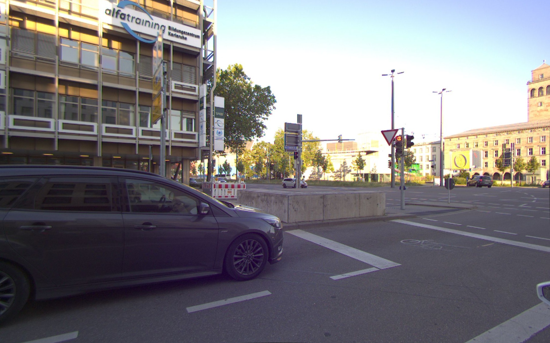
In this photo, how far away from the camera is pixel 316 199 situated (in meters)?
8.12

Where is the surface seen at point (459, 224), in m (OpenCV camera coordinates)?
(5.35, 1.44, 8.26)

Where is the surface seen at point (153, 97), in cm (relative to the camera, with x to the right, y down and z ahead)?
(-376, -222, 859)

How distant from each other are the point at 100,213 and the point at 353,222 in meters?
6.76

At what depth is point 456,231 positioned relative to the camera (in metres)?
7.32

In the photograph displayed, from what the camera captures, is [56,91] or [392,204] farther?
[56,91]

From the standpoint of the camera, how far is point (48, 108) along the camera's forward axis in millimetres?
25212

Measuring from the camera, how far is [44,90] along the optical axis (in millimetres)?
19998

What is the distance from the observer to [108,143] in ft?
72.3

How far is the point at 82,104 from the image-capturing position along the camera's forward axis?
24207mm

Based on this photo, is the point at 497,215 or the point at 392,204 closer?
the point at 497,215

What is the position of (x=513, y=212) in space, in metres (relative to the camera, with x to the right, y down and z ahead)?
(9.19, 1.45, 10.97)

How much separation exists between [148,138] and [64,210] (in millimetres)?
22634

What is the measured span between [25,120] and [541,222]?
2792cm

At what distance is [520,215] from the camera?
34.0 feet

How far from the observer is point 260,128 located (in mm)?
34435

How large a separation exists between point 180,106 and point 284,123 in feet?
31.9

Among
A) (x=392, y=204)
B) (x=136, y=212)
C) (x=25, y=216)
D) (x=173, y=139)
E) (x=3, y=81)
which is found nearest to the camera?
(x=25, y=216)

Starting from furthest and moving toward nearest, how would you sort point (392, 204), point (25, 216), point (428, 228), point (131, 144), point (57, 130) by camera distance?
point (131, 144)
point (57, 130)
point (392, 204)
point (428, 228)
point (25, 216)

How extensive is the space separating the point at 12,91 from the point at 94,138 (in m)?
6.70

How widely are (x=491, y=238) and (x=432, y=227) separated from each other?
1.40 metres

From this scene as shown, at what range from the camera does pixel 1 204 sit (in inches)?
102

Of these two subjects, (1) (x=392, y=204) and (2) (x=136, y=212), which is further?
(1) (x=392, y=204)
